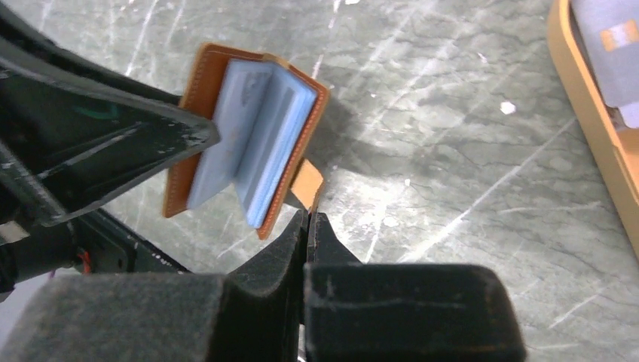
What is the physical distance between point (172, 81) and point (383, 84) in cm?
18.2

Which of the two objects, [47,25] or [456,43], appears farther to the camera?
[47,25]

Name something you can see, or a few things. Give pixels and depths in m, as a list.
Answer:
- orange oval tray (584, 114): 0.143 m
- tan snap strap (307, 183): 0.187 m
- gold chip (609, 37): 0.129 m

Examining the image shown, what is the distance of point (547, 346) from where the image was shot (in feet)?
0.61

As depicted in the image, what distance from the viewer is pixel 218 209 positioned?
277mm

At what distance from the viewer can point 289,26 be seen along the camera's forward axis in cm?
22.2

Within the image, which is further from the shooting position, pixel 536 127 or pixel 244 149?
pixel 244 149

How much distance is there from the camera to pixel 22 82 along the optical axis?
126mm

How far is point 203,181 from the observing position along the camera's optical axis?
0.20m

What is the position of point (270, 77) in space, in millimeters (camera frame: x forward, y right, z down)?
(191, -32, -60)

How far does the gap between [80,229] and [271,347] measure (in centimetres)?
38.7

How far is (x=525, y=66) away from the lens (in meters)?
0.17

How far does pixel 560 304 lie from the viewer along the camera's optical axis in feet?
0.59

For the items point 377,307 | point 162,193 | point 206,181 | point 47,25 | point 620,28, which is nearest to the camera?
point 377,307

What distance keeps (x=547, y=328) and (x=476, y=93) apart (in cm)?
14.0

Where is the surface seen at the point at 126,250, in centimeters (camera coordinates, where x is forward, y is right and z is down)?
(32.8, -20.0, 7.1)

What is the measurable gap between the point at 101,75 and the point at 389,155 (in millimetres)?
161

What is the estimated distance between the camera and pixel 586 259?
17.1 centimetres
